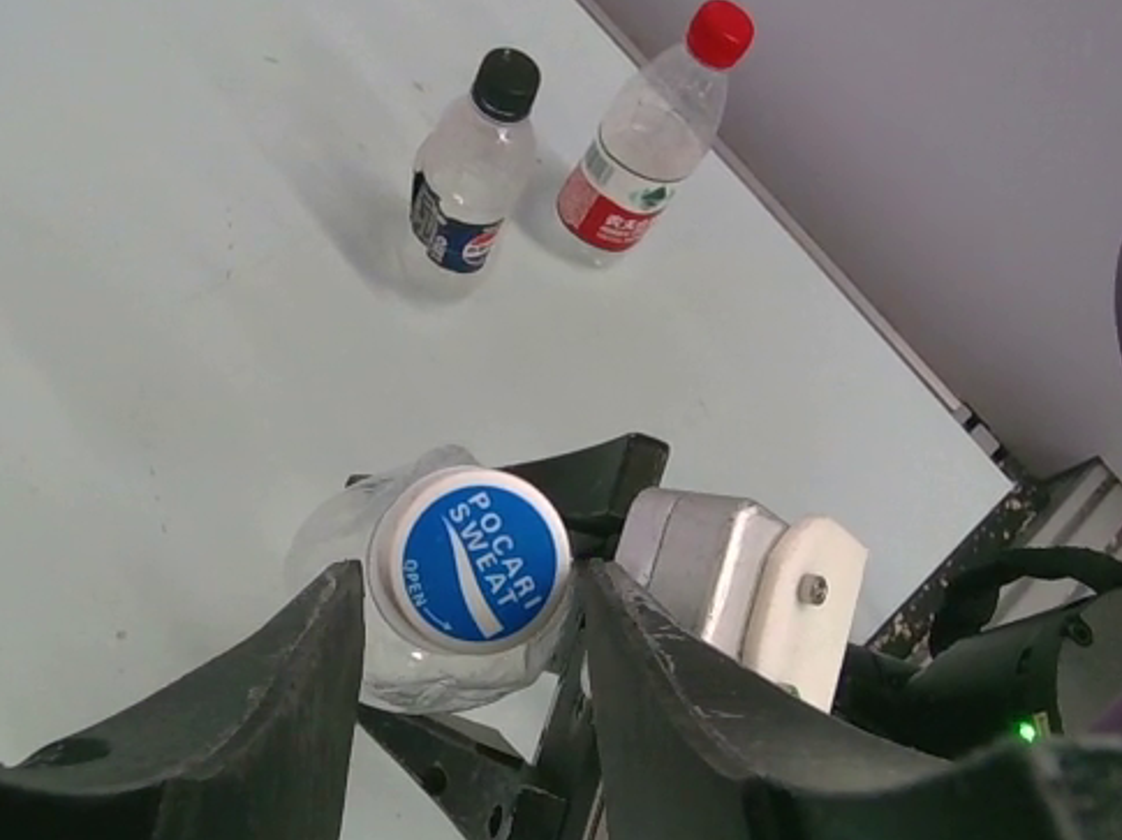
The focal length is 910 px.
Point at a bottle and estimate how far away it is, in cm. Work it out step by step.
Location: (658, 128)
Edge pixels: (576, 239), (744, 12)
Size in pixels = √((744 − 576)² + (239 − 12)²) = 282 px
True size ≈ 15.9 cm
Distance = focal length × true size / size in pixels = 910 × 15.9 / 282 = 51.3 cm
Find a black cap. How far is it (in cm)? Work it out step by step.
Location: (505, 86)
Edge pixels: (493, 119), (519, 52)
Size in pixels = √((519 − 493)² + (119 − 52)²) = 72 px
True size ≈ 3.2 cm
Distance = focal length × true size / size in pixels = 910 × 3.2 / 72 = 40.4 cm
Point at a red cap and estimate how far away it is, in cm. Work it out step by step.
Location: (720, 33)
Edge pixels: (705, 62), (734, 5)
Size in pixels = √((734 − 705)² + (62 − 5)²) = 64 px
True size ≈ 3.1 cm
Distance = focal length × true size / size in pixels = 910 × 3.1 / 64 = 44.1 cm
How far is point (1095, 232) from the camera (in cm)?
57.2
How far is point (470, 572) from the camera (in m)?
0.148
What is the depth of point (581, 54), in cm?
67.6
